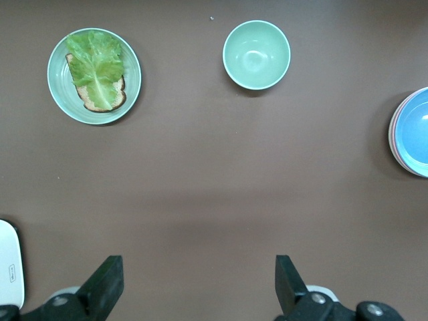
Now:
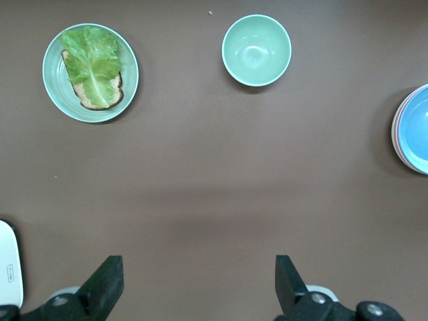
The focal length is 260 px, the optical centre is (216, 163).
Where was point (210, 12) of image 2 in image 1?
[211, 17]
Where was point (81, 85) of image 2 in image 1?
[85, 87]
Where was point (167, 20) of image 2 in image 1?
[169, 25]
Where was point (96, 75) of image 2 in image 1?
[100, 78]
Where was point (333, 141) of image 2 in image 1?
[331, 143]
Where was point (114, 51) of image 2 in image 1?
[118, 55]
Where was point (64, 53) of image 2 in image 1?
[69, 56]
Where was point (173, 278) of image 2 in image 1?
[173, 279]
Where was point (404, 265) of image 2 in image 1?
[402, 266]
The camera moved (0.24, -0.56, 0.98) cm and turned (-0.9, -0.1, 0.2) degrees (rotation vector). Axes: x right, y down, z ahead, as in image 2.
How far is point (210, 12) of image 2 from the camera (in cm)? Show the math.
Same point in image 1: (211, 17)
Lens distortion: small
With the camera's turn undone = (211, 17) rotated by (0.9, 0.1, -0.2) degrees = (211, 12)
Disparity in x = 211 - 210 = 1 px, too small to triangulate
Estimated depth: about 54.0 cm
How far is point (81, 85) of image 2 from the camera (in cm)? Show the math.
Same point in image 1: (85, 87)
Lens distortion: small
With the camera's turn undone = (85, 87) rotated by (0.9, 0.1, -0.2) degrees = (85, 83)
Disparity in x = 85 - 81 = 4 px, too small to triangulate
Estimated depth: about 53.8 cm
